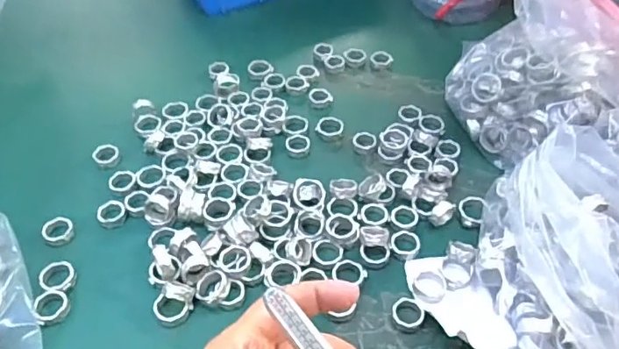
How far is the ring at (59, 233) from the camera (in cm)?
38.6
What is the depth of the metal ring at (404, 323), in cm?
34.0
